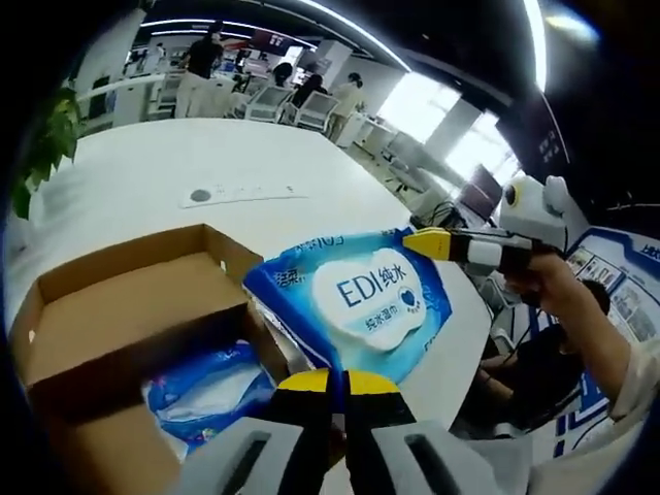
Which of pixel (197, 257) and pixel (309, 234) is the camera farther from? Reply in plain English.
Farther: pixel (309, 234)
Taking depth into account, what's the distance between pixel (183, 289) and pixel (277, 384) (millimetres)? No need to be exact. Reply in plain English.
It's about 128mm.
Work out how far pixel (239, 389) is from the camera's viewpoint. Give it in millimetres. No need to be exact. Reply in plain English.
Approximately 149mm.
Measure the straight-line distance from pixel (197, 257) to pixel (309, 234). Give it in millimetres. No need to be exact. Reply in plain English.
About 221mm.
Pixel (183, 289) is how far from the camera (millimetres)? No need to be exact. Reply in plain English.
Looks like 172mm.
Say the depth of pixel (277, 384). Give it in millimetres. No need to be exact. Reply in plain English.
About 168mm from the camera.
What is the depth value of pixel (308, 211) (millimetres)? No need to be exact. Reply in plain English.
The camera is 460mm from pixel (308, 211).
